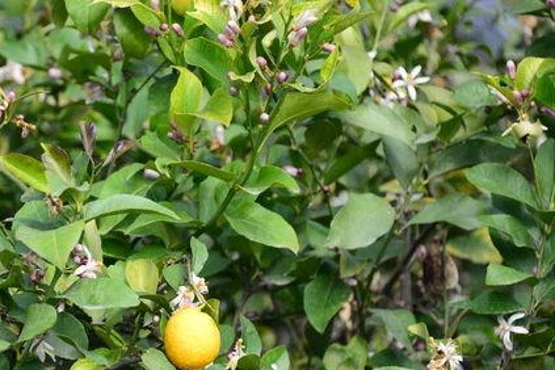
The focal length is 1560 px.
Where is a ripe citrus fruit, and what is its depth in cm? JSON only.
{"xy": [192, 340], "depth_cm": 159.4}
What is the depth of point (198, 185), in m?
1.98
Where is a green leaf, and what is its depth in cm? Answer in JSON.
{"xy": [123, 207], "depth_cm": 156.0}
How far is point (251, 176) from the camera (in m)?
1.83
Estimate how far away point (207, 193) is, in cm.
197.0
